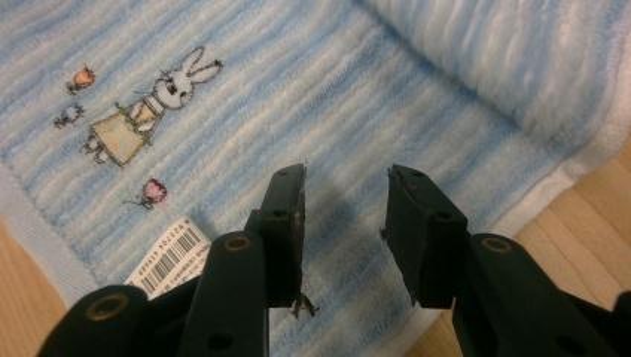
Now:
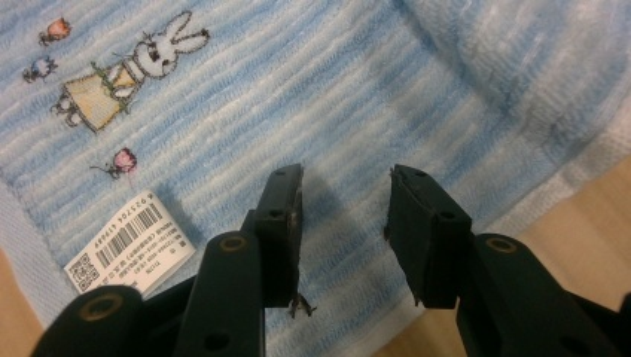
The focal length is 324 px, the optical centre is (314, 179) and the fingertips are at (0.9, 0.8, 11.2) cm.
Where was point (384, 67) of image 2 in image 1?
[391, 79]
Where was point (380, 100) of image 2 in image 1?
[390, 109]
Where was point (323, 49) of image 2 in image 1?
[334, 66]
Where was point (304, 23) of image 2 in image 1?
[312, 42]
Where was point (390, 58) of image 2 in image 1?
[397, 71]
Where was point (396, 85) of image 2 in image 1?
[404, 94]
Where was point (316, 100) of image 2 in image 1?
[330, 114]
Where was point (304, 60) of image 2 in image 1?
[316, 76]
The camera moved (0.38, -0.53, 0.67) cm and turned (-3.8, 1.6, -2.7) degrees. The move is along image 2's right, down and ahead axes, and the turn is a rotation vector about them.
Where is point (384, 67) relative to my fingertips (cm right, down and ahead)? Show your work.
In image 1: (391, 79)
Lens distortion: small
Without the rotation = (391, 79) rotated by (3.8, -1.6, 2.7) degrees = (388, 59)
Shift in y = 59 − 67 = -8 px, too small to triangulate
Depth by eye ≈ 12.0 cm
Right of the camera = (x − centre x) × depth ÷ focal length = (384 − 314) × 12.0 ÷ 324 = 2.6 cm
Down from the camera = (y − centre y) × depth ÷ focal length = (67 − 179) × 12.0 ÷ 324 = -4.1 cm
Offset = (right, down, depth) − fingertips = (2.6, -4.1, 12.0) − (0.9, 0.8, 11.2) = (1.7, -4.9, 0.8) cm
If I closed now, would that point be between the fingertips? no
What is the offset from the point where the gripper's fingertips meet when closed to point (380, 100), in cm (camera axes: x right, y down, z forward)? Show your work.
In image 1: (390, 109)
Lens distortion: small
Without the rotation = (390, 109) rotated by (3.8, -1.6, 2.7) degrees = (385, 90)
Shift in y = 90 − 100 = -10 px
Pixels from centre = 90 − 179 = -89 px
Depth = (focal length × move down − pixels from centre × move ahead) ÷ shift = (324 × (-0.53) − (-89) × 0.67) ÷ (-10) = (-171.72 − (-59.63)) ÷ (-10) = -112.09 ÷ (-10) = 11.2 cm
Right of the camera = (x − centre x) × depth ÷ focal length = (380 − 314) × 11.2 ÷ 324 = 2.3 cm
Down from the camera = (y − centre y) × depth ÷ focal length = (100 − 179) × 11.2 ÷ 324 = -2.7 cm
Offset = (right, down, depth) − fingertips = (2.3, -2.7, 11.2) − (0.9, 0.8, 11.2) = (1.4, -3.5, 0.0) cm
If I closed now, would that point be between the fingertips? no
